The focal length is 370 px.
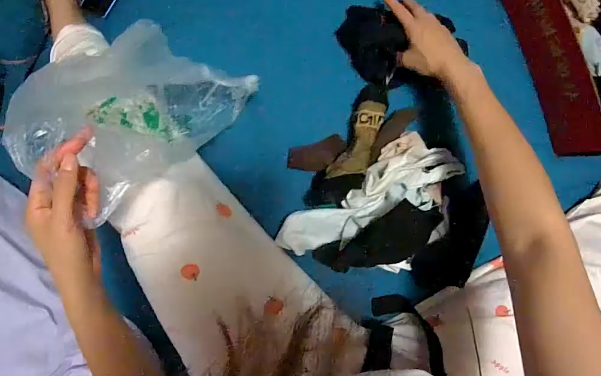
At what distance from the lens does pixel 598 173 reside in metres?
0.483

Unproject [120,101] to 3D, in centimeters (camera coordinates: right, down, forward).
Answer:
(-25.0, -12.4, 45.9)

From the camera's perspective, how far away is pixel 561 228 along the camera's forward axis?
266mm

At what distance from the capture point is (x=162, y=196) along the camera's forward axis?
16.24 inches

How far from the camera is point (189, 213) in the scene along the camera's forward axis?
1.424ft

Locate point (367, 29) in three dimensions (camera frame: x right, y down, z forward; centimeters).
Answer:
(9.4, -23.1, 49.2)

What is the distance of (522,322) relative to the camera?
24.8cm

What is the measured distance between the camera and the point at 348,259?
0.489 metres

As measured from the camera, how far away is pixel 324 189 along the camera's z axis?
0.505 meters

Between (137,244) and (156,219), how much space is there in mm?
42

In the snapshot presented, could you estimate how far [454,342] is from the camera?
0.436 meters

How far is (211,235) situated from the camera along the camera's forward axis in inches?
17.25

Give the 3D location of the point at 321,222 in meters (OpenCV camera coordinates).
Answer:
(0.028, 0.047, 0.505)

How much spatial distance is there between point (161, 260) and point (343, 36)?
391 millimetres
